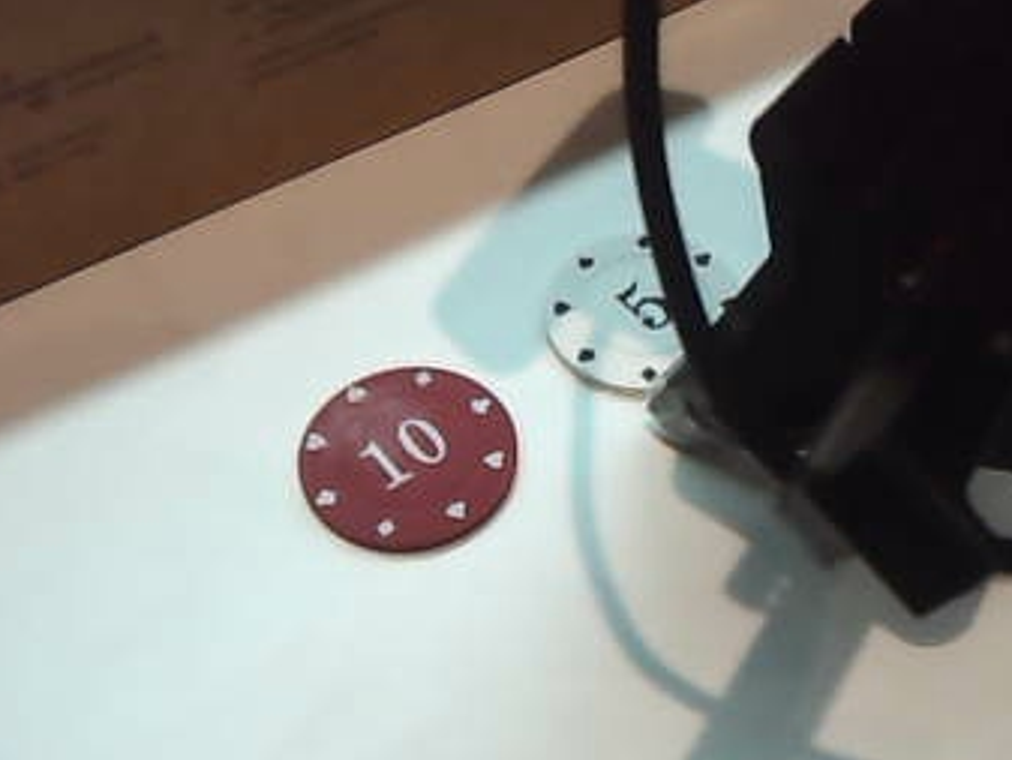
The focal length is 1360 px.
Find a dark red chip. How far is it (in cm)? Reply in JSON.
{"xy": [406, 464], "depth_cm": 24.3}
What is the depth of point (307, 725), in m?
0.22
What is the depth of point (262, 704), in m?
0.22
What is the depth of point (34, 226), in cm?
25.5
